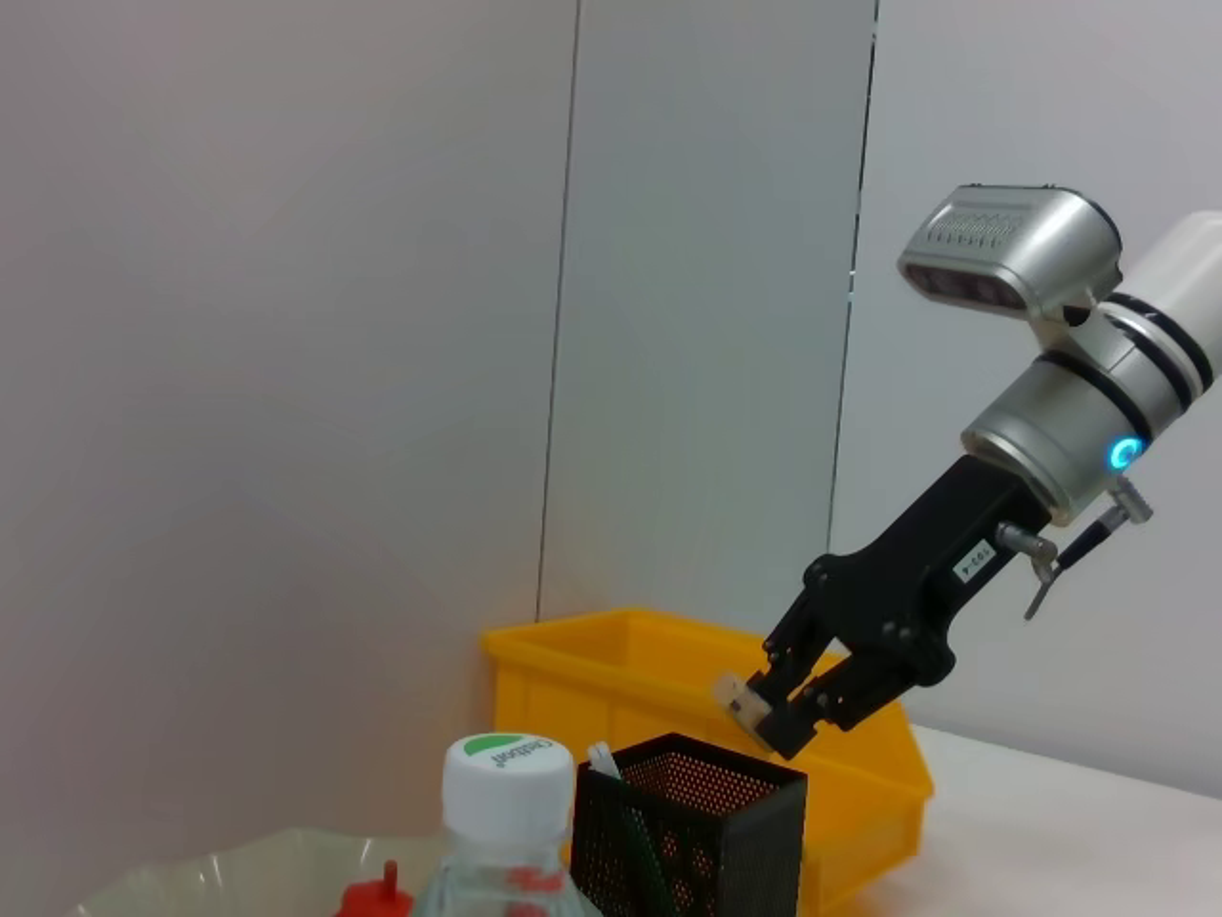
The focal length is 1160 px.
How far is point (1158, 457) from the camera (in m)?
0.90
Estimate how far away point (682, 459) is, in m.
0.82
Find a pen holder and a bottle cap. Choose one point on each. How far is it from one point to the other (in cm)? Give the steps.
Pen holder: at (694, 835), depth ≈ 44.5 cm
Bottle cap: at (506, 788), depth ≈ 27.3 cm
Gap in the image plane ≈ 8.8 cm
Depth gap = 44.5 − 27.3 = 17.2 cm
Total distance = √(gap in the image plane² + depth gap²) = √(8.8² + 17.2²) = 19.3 cm
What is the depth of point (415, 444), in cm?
60.9
